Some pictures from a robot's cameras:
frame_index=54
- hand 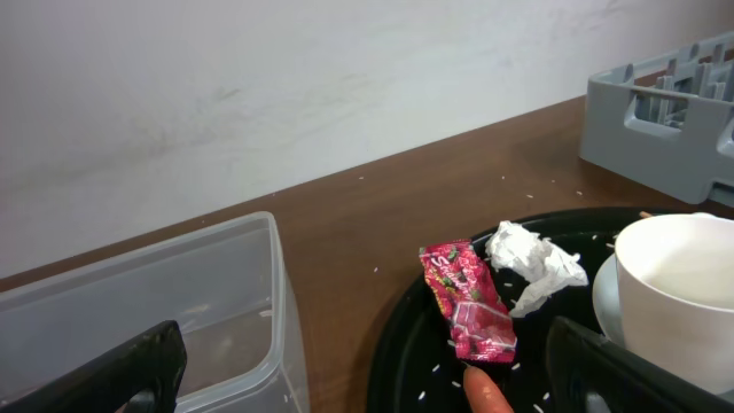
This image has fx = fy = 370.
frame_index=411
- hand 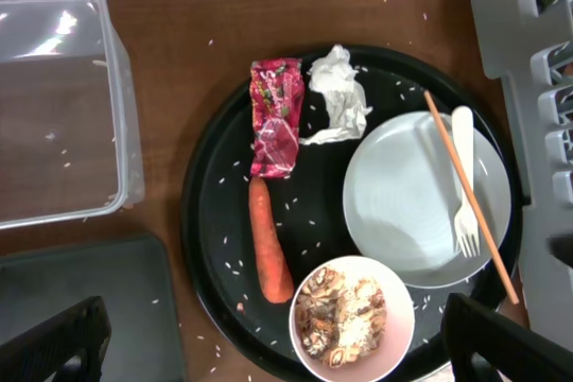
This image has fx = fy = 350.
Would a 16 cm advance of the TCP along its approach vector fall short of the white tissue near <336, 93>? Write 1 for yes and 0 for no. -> 1
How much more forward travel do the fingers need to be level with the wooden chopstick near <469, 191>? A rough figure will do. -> Looks like 25 cm.
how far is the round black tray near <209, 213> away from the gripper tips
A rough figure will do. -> Close to 27 cm.
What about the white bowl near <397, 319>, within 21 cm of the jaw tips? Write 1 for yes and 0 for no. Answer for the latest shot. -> 0
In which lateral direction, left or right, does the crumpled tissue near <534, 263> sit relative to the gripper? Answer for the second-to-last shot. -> The crumpled tissue near <534, 263>? right.
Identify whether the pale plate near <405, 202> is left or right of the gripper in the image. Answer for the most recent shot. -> The pale plate near <405, 202>? right.
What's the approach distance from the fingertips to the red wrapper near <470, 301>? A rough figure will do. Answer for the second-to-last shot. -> Approx. 17 cm.
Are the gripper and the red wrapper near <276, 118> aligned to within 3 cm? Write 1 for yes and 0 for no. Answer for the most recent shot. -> 1
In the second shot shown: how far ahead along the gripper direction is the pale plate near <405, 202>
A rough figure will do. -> 27 cm in the pointing direction.
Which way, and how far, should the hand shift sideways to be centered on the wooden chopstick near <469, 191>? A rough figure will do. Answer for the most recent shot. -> Something like 20 cm to the right.
